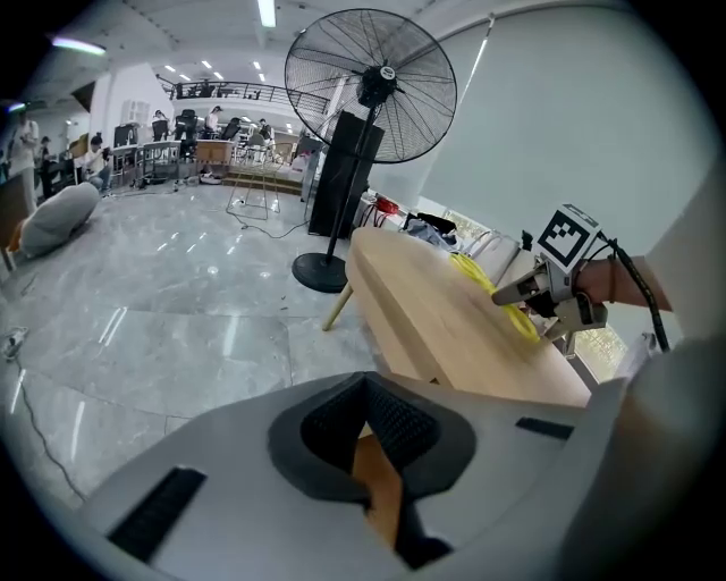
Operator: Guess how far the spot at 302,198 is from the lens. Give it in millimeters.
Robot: 2418 mm
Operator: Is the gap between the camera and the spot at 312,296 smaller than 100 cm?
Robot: yes
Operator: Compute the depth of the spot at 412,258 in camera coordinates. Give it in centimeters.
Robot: 42 cm
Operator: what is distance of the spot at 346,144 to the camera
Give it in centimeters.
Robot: 107 cm
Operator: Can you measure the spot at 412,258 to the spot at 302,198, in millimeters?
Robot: 2636 mm
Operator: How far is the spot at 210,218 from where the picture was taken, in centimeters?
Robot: 115 cm
